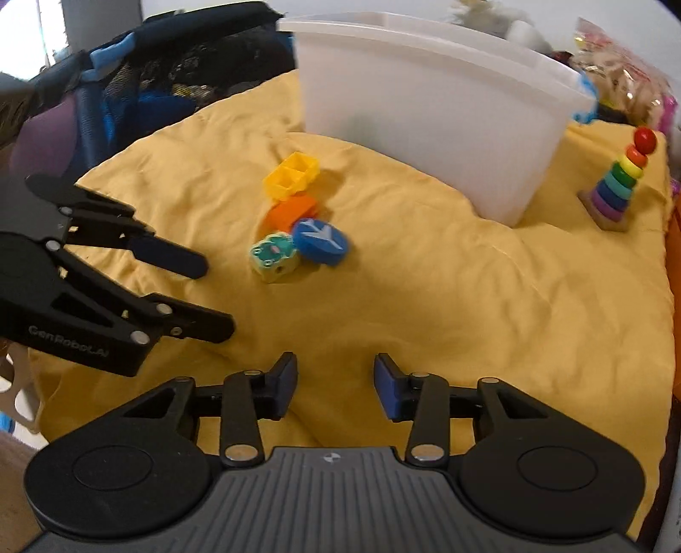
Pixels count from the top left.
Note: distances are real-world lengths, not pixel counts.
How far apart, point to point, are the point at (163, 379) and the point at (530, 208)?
32.1 cm
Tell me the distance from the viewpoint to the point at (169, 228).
22.2 cm
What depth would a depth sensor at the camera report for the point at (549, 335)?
17.0 cm
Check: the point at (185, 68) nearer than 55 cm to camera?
nope
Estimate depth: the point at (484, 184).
22.1 cm
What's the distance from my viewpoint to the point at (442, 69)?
17.0 cm
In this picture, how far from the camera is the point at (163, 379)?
15.1 cm
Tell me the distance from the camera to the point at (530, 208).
25.3 cm
